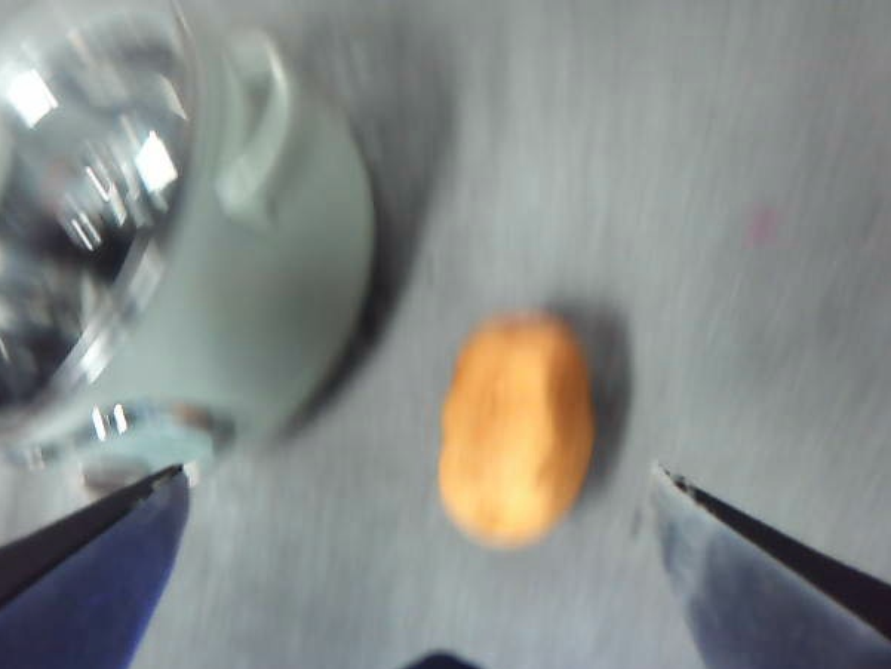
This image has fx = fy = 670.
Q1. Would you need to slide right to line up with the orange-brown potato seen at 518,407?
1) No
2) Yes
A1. 2

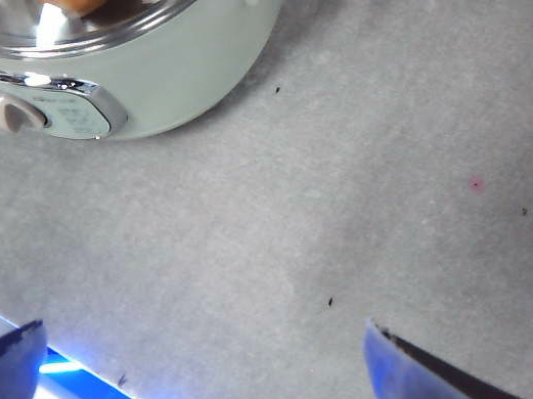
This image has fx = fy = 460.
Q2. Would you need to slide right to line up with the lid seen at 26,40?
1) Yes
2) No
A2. 2

